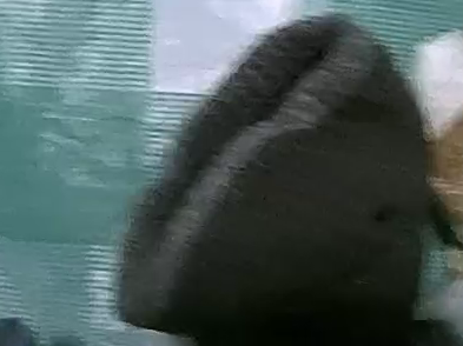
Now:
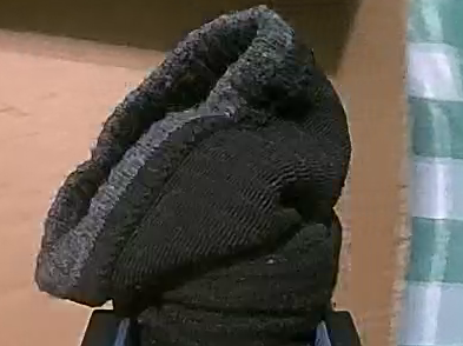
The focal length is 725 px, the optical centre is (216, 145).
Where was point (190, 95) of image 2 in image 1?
moved
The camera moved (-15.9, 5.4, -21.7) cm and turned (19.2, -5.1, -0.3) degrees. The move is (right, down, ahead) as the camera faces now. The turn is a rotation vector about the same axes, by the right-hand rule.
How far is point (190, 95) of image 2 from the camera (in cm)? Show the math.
Same point in image 1: it moved, so can't triangulate
Depth ≈ 12.8 cm
